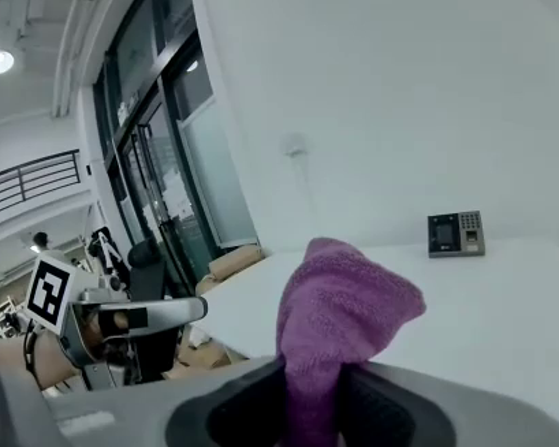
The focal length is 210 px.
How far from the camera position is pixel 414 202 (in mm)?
699

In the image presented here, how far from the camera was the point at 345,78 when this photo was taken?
29.09 inches

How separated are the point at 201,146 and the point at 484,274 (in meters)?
2.084

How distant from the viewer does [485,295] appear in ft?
0.883

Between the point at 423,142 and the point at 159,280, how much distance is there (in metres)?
1.497

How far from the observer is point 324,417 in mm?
72

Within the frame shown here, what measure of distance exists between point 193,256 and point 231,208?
972mm

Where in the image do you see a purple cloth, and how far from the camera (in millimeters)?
(339, 302), 91 millimeters

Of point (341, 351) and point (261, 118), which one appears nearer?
point (341, 351)

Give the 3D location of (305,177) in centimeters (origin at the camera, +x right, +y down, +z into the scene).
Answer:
(11.7, -21.7, 95.1)

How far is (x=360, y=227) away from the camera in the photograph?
85.3 centimetres

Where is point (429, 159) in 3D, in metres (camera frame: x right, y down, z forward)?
(0.537, -0.255, 0.635)

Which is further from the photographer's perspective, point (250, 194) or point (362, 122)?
point (250, 194)

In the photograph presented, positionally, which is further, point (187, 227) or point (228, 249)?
point (187, 227)

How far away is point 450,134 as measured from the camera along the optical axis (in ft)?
1.883

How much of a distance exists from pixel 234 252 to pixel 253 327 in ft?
2.605

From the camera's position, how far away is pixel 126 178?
9.582ft

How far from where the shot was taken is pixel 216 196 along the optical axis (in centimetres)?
189.0
